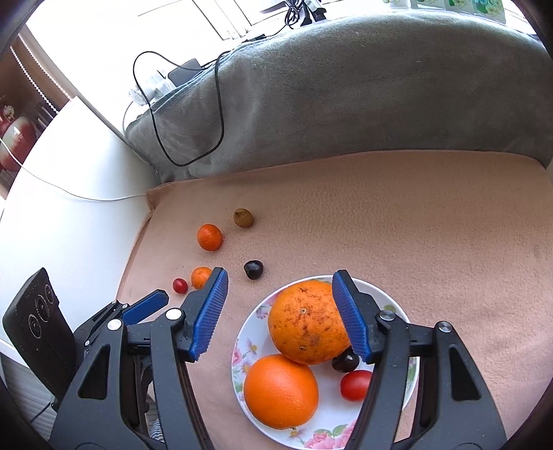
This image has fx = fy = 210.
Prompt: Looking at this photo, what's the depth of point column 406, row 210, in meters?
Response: 0.214 meters

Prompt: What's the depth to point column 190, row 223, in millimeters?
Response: 392 millimeters

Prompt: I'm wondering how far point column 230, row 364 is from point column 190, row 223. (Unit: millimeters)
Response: 271 millimeters

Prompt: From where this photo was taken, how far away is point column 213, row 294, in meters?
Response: 0.093 meters

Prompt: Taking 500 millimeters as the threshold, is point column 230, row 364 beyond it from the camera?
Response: no

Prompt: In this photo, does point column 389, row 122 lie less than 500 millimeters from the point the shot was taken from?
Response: yes

